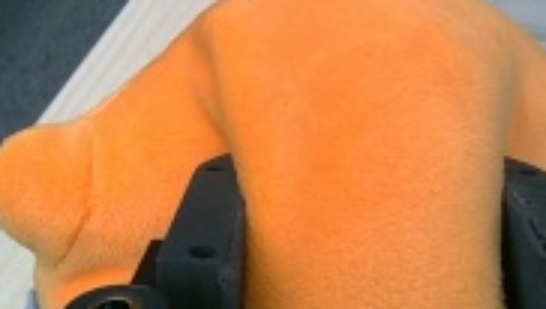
Operator: Camera-to-plush toy @ (364, 157) range in inches?
Robot: Roughly 3.5 in
Operator: Camera-to-pixel (43, 4) range in inches?
Robot: Roughly 58.8 in
Operator: Camera-to-pixel (316, 49) range in inches?
Robot: Roughly 4.2 in
Operator: Camera-to-pixel (181, 130) range in inches?
Robot: Roughly 4.8 in
Operator: Camera-to-pixel (115, 235) range in inches?
Robot: Roughly 4.6 in
Operator: Camera-to-pixel (193, 4) range in inches?
Robot: Roughly 16.2 in
Operator: Could you check if pixel (202, 283) is closer to the camera than 1.5 in?
Robot: No
